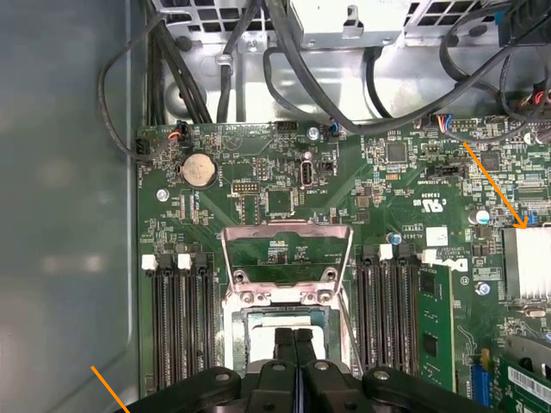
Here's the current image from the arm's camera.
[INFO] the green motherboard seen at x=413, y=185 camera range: 8 in
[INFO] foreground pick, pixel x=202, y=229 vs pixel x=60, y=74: pixel x=60, y=74
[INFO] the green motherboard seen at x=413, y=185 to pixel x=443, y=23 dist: 4 in
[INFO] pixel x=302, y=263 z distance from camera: 8 in
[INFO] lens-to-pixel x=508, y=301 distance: 8 in
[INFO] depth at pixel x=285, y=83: 9 in
